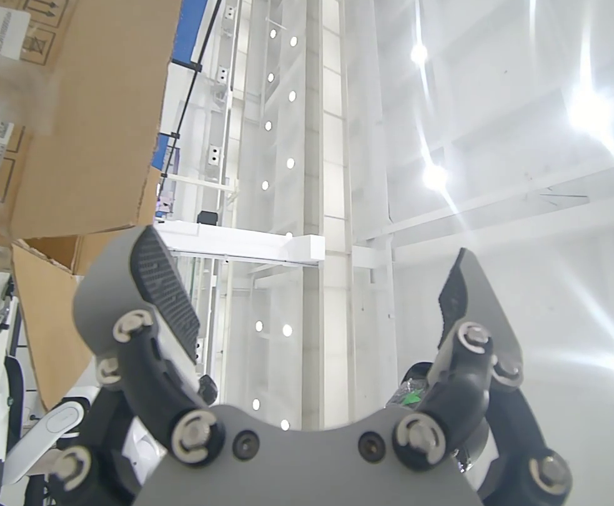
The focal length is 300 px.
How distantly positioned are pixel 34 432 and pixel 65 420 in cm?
14.7

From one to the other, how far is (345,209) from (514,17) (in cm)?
331.4

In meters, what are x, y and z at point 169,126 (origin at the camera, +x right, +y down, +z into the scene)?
(-1.771, -1.622, 3.708)

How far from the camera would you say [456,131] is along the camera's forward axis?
3728 millimetres

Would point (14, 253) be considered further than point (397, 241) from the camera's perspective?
No

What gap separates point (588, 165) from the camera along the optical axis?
112.04 inches

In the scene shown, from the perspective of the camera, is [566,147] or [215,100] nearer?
[566,147]

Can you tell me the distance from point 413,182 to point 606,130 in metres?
2.148

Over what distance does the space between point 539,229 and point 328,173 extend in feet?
9.929

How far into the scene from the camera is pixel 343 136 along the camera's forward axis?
510.0cm

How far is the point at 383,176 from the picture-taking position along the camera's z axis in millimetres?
4634

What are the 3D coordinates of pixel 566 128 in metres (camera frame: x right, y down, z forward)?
(2.757, -1.316, 2.944)

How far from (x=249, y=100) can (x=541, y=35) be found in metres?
5.300

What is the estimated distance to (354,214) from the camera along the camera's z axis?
201.55 inches

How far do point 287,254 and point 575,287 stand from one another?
388.0 cm

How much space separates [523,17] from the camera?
3025mm

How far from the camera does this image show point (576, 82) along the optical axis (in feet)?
9.161

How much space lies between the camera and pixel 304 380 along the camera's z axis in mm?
5412

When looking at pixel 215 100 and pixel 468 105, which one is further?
pixel 215 100

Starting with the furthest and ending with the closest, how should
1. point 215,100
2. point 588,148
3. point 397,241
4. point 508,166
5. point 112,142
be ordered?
point 215,100 > point 397,241 > point 508,166 > point 588,148 > point 112,142

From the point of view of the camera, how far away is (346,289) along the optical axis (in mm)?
5127

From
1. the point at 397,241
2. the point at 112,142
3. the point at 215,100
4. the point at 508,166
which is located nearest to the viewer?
the point at 112,142

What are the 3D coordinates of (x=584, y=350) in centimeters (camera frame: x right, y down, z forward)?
(283.6, 101.9, 291.8)
